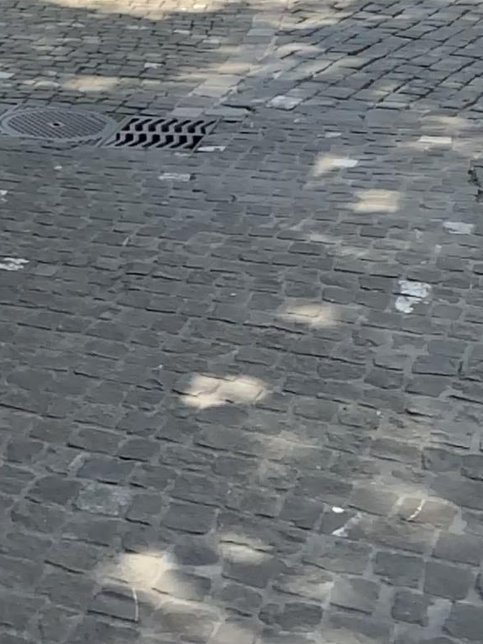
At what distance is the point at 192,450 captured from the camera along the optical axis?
285 cm

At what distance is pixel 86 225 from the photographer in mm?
4104

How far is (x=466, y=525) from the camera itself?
2.62 metres

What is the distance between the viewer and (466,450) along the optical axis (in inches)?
114

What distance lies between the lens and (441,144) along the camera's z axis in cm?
489

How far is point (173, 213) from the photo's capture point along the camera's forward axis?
4.22 m

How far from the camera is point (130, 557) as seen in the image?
97.2 inches
